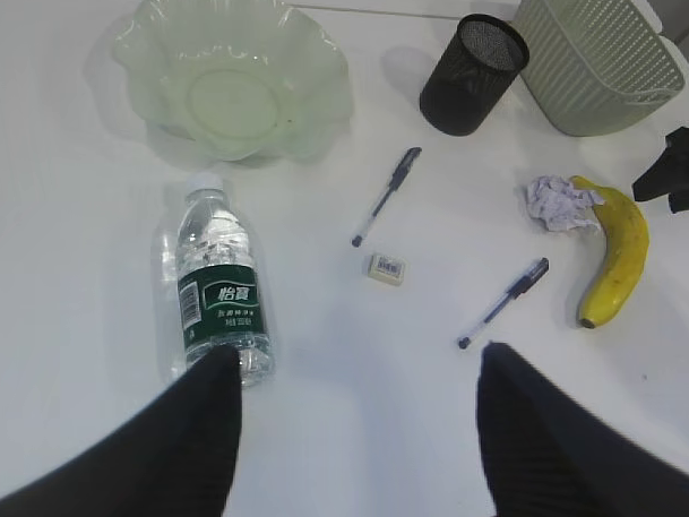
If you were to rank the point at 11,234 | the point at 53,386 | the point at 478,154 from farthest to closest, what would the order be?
the point at 478,154 > the point at 11,234 > the point at 53,386

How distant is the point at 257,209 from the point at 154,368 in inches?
6.54

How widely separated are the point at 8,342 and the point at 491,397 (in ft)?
1.299

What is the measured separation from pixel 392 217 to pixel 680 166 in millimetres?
257

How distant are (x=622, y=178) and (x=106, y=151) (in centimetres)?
58.9

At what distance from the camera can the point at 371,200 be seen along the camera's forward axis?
0.556 metres

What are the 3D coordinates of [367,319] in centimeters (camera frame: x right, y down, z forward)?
(2.0, 5.4, 49.4)

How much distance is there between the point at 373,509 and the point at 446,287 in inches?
8.16

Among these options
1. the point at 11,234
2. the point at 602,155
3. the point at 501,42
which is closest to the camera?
the point at 11,234

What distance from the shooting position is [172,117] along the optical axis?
1.722ft

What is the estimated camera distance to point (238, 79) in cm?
57.1

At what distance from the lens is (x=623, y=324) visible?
1.909 feet

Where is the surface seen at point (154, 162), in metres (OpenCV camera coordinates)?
(-0.171, -0.087, 0.502)

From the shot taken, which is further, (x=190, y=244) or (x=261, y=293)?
(x=261, y=293)

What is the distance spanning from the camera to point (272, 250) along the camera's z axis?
0.497 meters

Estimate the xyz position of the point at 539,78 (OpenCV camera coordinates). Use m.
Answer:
(0.243, -0.224, 0.687)

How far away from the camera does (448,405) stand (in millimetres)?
481

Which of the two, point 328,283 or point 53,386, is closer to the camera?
point 53,386

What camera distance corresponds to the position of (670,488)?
0.226 feet

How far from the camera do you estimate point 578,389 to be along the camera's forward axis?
0.528 metres

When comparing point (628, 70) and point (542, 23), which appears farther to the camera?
point (628, 70)

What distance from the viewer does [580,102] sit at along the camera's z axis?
0.643m

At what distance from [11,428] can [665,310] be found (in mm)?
616
